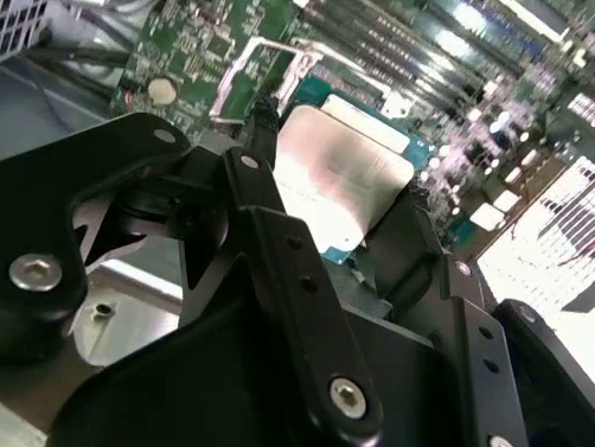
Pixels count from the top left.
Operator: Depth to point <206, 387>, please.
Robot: About 6.4 cm.
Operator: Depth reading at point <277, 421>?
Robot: About 6.4 cm.
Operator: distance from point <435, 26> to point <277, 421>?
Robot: About 31.6 cm.
